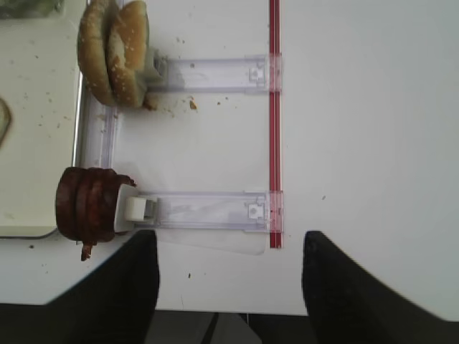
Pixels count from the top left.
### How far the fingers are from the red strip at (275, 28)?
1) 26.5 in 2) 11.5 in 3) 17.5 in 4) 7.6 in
2) 11.5 in

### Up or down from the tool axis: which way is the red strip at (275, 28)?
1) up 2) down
1) up

